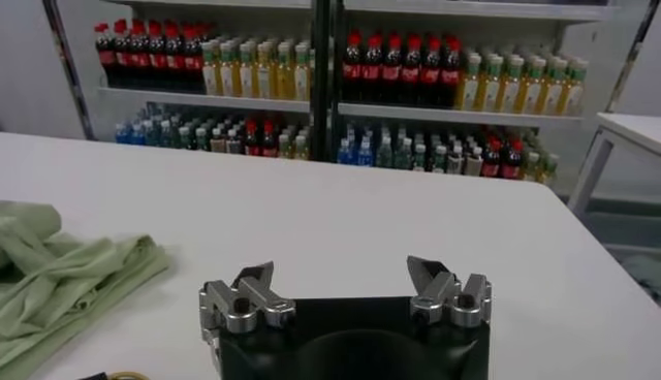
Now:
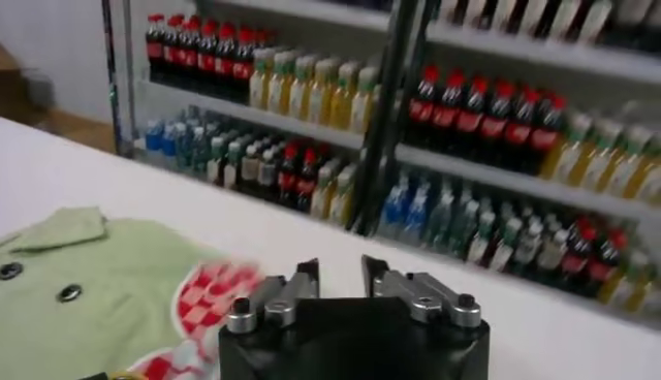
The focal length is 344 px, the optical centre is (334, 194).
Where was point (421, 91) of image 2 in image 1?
[349, 54]
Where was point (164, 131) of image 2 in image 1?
[133, 130]
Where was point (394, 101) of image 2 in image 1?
[328, 67]
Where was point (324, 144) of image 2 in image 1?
[278, 114]
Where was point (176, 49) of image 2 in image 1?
[127, 53]
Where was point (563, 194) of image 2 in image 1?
[471, 117]
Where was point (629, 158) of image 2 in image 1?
[513, 81]
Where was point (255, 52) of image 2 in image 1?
[201, 44]
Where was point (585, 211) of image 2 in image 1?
[493, 128]
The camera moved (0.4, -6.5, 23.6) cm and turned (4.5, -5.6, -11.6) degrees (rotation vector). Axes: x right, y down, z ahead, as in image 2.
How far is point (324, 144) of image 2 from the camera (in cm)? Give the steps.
Same point in image 1: (278, 114)
Lens distortion: small
Corrected for the turn = (278, 114) rotated by (-4.5, 5.6, 11.6) degrees = (327, 136)
Disparity in y = 136 − 144 = -8 px, too small to triangulate
Depth ≈ 135.1 cm
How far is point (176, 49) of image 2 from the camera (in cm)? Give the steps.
Same point in image 1: (127, 53)
Lens distortion: small
Corrected for the turn = (127, 53) rotated by (-4.5, 5.6, 11.6) degrees = (203, 57)
Disparity in x = 203 − 176 = 27 px
Pixels from centre = 203 − 334 = -131 px
Depth = (focal length × move right − pixels from centre × move ahead) / disparity = (344 × 0.4 − (-131) × 23.6) / 27 = (137.6 − (-3091.6)) / 27 = 3229.2 / 27 = 119.6 cm
